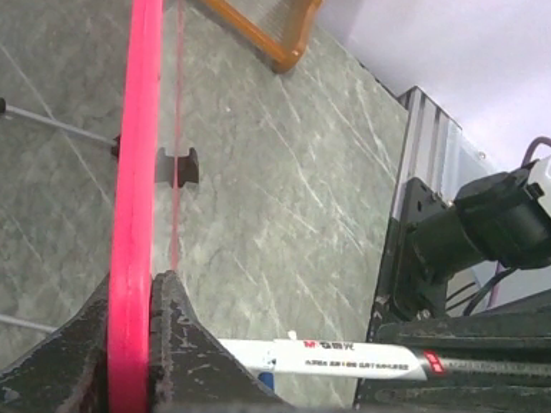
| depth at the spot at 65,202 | 16.0 inches |
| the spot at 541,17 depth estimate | 31.1 inches |
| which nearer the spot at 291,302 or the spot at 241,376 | the spot at 241,376 |
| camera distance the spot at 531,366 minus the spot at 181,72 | -14.6 inches |
